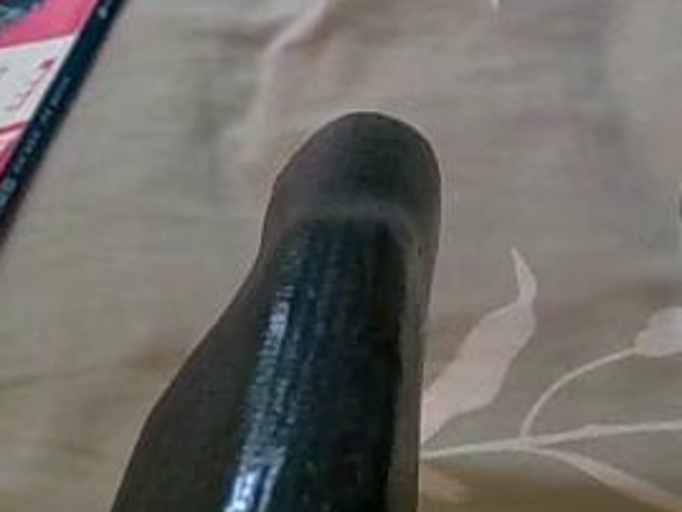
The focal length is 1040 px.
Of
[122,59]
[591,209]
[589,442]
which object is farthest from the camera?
[122,59]

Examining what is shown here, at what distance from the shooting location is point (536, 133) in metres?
0.371

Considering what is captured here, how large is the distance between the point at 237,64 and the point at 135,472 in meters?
0.366

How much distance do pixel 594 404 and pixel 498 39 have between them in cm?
15.3

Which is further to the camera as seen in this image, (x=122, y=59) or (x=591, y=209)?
(x=122, y=59)

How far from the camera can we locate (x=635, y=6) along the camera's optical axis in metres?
0.387

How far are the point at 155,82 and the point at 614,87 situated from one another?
18.7cm

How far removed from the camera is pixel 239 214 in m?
0.388

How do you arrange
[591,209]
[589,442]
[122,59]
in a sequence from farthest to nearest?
[122,59] > [591,209] > [589,442]

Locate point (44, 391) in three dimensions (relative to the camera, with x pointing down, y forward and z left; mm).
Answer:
(45, 375, 101)

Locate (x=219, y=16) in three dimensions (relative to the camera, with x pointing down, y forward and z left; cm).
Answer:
(-10.2, 43.5, 5.2)

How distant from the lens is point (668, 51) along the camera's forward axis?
0.373 m

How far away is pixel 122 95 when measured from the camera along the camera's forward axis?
16.71 inches

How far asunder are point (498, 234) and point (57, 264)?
16.4 cm

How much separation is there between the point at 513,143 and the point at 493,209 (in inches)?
1.13

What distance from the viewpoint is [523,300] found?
34.3 centimetres

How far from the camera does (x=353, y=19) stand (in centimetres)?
41.7

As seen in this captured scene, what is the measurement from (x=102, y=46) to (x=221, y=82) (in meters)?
0.058

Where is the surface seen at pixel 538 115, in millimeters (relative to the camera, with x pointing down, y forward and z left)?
(-53, 374, -75)

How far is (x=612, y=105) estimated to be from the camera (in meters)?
0.369

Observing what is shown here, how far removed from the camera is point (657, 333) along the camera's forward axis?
32.6 centimetres

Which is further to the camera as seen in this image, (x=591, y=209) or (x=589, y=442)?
(x=591, y=209)
